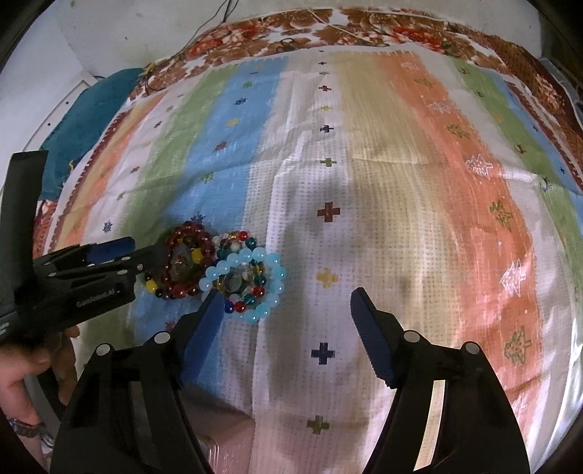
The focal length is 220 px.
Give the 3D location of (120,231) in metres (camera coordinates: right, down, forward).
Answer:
(-0.242, -0.009, 0.252)

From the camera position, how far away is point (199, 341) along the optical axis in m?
0.077

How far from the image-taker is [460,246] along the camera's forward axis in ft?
0.503

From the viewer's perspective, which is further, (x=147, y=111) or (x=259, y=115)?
(x=147, y=111)

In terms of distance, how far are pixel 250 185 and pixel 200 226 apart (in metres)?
0.067

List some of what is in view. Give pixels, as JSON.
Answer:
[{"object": "pale blue bead bracelet", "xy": [255, 263]}]

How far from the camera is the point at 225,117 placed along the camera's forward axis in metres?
0.305

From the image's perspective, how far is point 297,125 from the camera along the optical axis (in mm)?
254

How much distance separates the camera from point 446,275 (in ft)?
0.489

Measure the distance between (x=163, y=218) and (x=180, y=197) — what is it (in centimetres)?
3.3

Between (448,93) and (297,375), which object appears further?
(448,93)

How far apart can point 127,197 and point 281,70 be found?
0.362 m

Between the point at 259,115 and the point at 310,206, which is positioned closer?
the point at 310,206

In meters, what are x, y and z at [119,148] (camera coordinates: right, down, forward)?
(-0.395, -0.208, 0.373)

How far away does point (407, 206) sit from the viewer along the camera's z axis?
178 millimetres

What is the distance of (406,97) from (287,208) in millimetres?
261

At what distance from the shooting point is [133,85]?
21.42 inches

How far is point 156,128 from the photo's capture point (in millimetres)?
352
